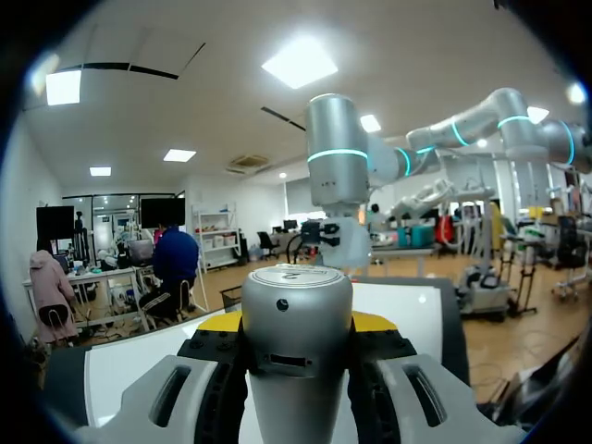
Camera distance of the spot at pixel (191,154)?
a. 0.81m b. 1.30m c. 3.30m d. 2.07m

c

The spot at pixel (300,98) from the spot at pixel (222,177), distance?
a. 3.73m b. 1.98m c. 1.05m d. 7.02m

a

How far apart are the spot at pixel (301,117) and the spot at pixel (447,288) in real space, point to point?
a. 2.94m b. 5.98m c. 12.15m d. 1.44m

a

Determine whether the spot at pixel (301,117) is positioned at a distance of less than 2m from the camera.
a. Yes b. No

b

